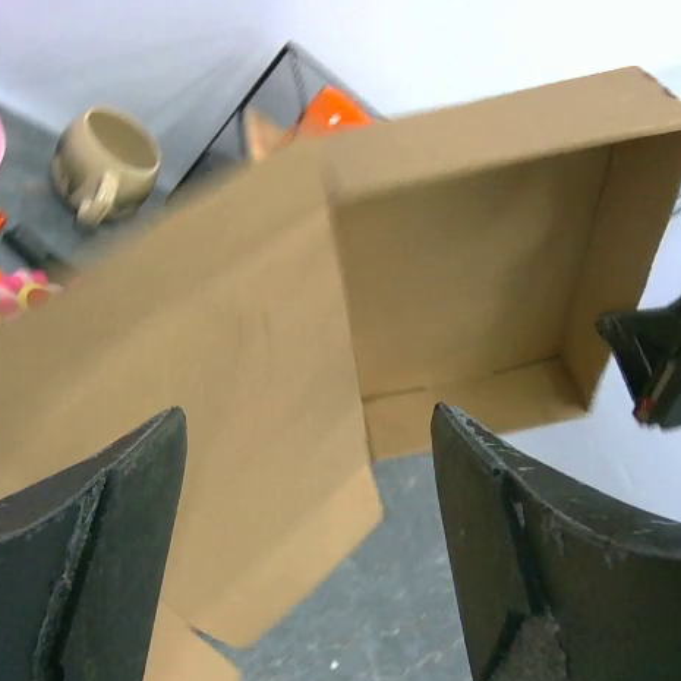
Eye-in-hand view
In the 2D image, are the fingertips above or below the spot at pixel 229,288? In the 2D image, the fingertips are below the spot at pixel 229,288.
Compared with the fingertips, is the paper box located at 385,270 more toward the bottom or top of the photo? The paper box located at 385,270 is closer to the top edge than the fingertips.
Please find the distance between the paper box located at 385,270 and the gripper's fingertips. That's about 264 millimetres.
